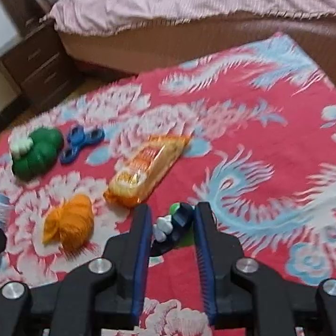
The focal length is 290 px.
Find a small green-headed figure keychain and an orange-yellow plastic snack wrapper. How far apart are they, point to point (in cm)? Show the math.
Small green-headed figure keychain: pixel (174, 221), depth: about 12.6 cm
Orange-yellow plastic snack wrapper: pixel (148, 167), depth: about 28.7 cm
Gap across the image: about 2.5 cm
Depth gap = 28.7 - 12.6 = 16.1 cm
Straight-line distance = sqrt(gap across the image^2 + depth gap^2) = sqrt(2.5^2 + 16.1^2) = 16.3 cm
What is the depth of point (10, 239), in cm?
30.7
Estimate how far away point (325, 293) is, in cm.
6.4
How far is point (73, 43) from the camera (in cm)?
157.3
